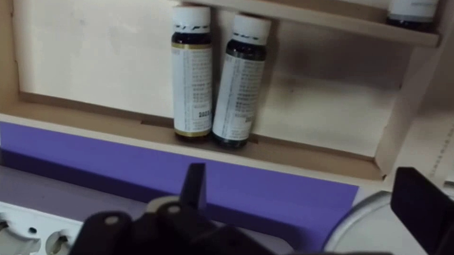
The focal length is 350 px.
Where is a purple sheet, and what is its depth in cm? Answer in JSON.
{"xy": [288, 206], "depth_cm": 26.4}
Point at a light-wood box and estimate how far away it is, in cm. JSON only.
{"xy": [373, 93], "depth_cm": 22.4}
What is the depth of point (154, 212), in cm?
11.5
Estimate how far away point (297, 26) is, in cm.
20.9
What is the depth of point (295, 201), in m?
0.261
